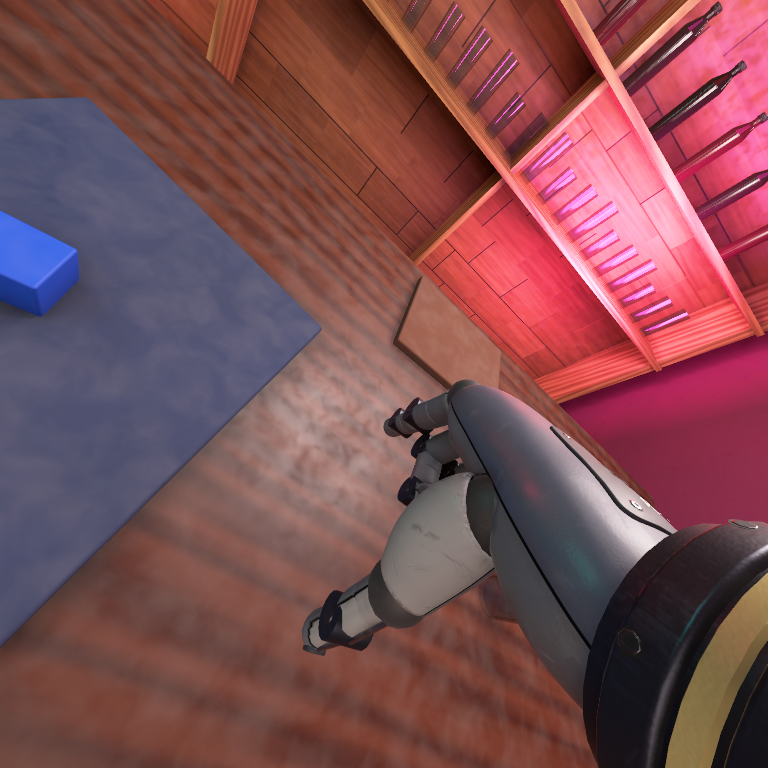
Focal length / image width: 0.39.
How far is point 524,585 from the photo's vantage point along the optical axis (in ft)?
0.23

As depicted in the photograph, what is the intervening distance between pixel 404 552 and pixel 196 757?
385mm

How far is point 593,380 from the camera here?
2359 millimetres

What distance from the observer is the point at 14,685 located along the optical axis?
0.821 feet

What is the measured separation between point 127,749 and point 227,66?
2.53m

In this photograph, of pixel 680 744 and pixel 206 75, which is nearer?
pixel 680 744

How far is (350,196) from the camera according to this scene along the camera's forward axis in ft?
7.04

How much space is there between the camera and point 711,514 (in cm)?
164.8

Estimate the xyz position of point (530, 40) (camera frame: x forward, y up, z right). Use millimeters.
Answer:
(1449, 1516, 646)

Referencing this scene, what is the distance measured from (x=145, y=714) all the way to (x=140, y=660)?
0.04m

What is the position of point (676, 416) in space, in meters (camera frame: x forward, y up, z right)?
(2.042, -0.202, 1.819)

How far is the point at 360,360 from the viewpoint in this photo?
0.61 metres

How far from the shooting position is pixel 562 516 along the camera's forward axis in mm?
73

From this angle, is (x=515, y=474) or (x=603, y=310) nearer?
(x=515, y=474)

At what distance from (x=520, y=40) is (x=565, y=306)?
56.88 inches

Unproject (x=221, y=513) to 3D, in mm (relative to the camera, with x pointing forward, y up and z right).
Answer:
(378, -149, -187)

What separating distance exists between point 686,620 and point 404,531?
0.217 feet

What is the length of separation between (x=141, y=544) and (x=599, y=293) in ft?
7.22

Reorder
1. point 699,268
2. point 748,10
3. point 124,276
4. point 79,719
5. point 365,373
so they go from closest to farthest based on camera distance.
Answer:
point 79,719 < point 124,276 < point 365,373 < point 748,10 < point 699,268

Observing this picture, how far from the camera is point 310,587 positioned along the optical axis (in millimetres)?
406

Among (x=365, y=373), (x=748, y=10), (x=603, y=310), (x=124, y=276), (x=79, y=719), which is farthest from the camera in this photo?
(x=603, y=310)

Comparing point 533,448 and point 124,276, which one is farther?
point 124,276

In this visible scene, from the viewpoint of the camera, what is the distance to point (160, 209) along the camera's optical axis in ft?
1.47
